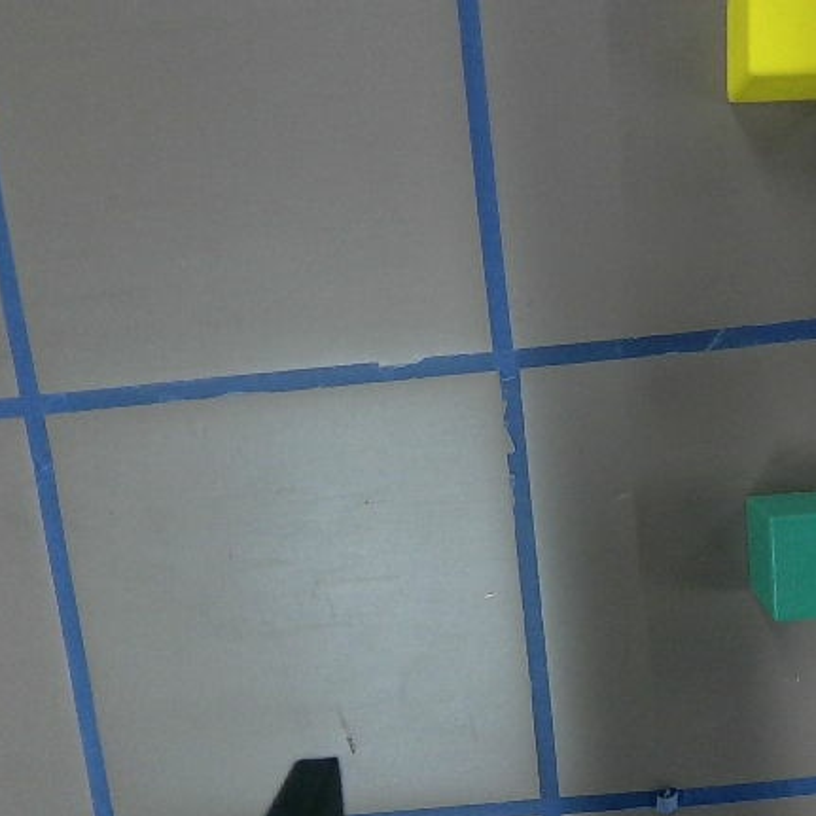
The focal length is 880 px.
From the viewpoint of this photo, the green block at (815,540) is 395 millimeters away.
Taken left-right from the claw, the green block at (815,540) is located 111 millimeters right.
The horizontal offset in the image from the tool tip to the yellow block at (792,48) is 92 millimeters right.
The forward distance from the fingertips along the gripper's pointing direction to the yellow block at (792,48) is 228 millimeters.
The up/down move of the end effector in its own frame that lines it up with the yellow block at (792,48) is 203 millimeters up.
